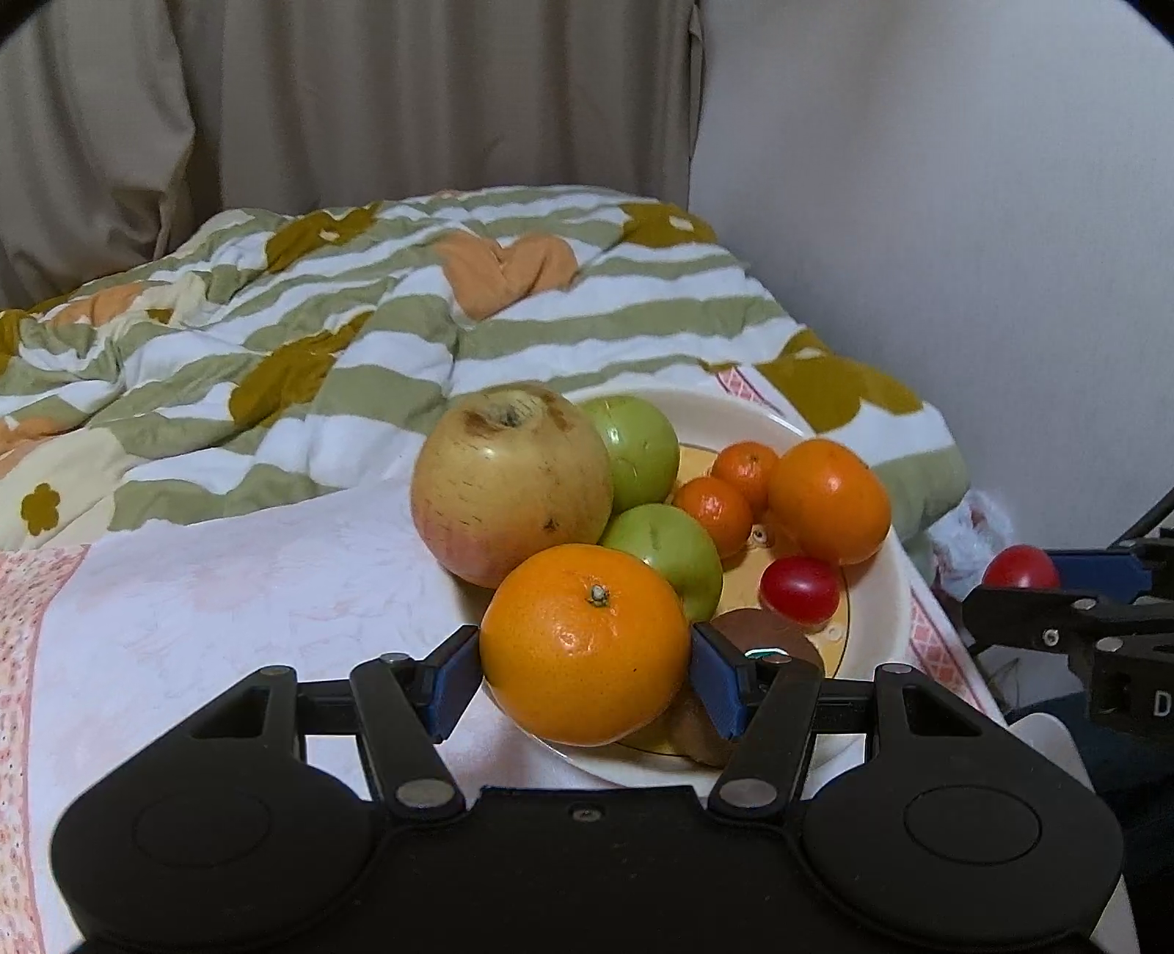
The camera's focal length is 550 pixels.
Query: Let's figure out how wide the large orange located at (585, 634) is.
Result: 55mm
Query: Now determine: the green-and-white striped quilt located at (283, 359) or the large orange located at (585, 634), which is farther from the camera?
Result: the green-and-white striped quilt
